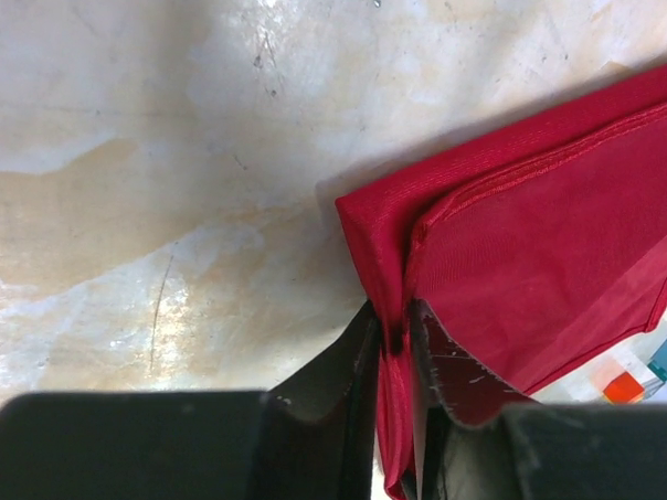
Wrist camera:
From the camera's viewpoint, the farther of the spot at pixel (384, 187) and the spot at pixel (282, 391) is the spot at pixel (384, 187).
In this image, the depth of the spot at pixel (201, 86) is roughly 8.1 cm.
Between the spot at pixel (549, 362) and the spot at pixel (184, 276), the lens is nearest to the spot at pixel (184, 276).
The camera sees the spot at pixel (373, 162) at a depth of 10.9 cm.
The spot at pixel (549, 362) and the spot at pixel (373, 162) sit about 22.2 cm from each other.
